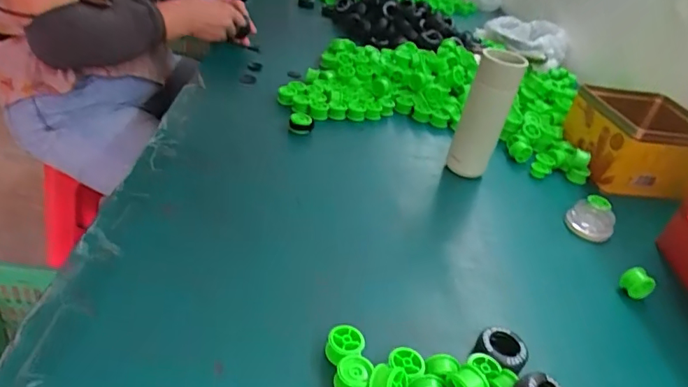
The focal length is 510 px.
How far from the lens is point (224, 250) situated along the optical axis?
620 millimetres

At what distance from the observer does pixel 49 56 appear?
2.933 ft

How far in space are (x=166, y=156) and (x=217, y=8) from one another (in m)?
0.49

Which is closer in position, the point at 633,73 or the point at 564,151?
the point at 564,151

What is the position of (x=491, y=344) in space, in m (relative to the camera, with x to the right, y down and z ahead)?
(0.152, 0.156, 0.524)

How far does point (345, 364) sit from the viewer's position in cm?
45.4

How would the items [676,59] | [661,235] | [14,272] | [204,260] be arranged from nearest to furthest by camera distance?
1. [204,260]
2. [661,235]
3. [14,272]
4. [676,59]

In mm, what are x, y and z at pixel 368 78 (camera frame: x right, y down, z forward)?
(51, -237, 1044)

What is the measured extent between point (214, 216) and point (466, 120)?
1.289ft

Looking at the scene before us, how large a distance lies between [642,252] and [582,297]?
0.16m

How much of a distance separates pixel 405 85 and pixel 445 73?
0.09m

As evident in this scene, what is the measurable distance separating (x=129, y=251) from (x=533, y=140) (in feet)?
2.33

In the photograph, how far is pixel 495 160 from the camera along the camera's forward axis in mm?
916

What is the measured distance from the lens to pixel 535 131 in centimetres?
93.4

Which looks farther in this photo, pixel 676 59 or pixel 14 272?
pixel 676 59

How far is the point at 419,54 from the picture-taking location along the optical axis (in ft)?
3.72

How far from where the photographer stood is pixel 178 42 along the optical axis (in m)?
1.38

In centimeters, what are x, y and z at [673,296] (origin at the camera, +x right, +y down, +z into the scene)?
(43.4, 13.6, 66.7)

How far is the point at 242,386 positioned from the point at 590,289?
0.46 m

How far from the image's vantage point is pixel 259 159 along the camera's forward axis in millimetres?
810

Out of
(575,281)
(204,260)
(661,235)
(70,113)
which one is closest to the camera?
(204,260)

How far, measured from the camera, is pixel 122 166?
3.213ft
